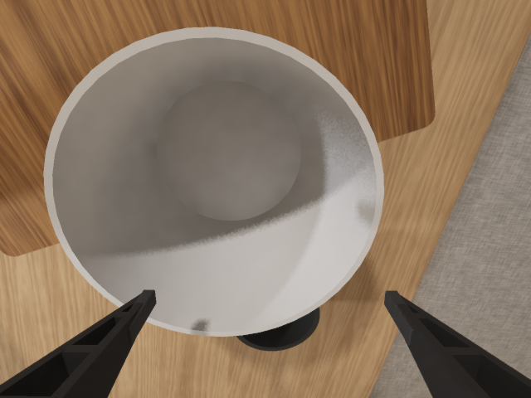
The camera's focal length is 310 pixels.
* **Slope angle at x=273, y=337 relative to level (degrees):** 86
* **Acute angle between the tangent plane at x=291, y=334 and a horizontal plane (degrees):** 86
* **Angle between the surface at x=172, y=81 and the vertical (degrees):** 18
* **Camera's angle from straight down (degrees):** 24
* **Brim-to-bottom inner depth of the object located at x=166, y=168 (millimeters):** 106
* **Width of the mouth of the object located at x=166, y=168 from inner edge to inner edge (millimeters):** 159
